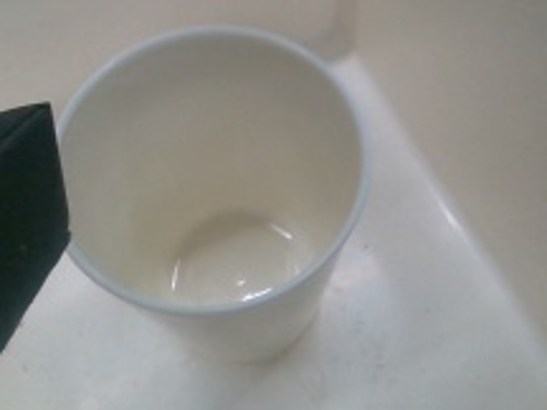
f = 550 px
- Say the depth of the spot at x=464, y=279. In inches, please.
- 8.4in.
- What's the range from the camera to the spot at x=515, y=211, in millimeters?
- 190mm.
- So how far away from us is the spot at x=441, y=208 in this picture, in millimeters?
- 226mm.
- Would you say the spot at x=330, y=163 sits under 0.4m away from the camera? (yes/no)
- Yes.
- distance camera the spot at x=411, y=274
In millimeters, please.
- 215mm.
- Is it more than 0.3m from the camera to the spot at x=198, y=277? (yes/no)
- No.
